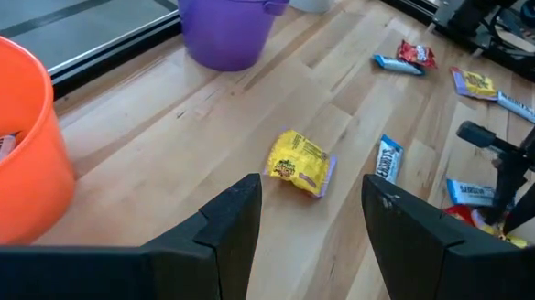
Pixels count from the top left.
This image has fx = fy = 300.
What is the Euclidean distance from the gripper fingertips to the slim blue-and-white candy bar at 390,152, in m?

0.287 m

Say whether the yellow packet at 300,164 is less than 0.14 m from the pincer tips. Write 1 for yes and 0 for no.

0

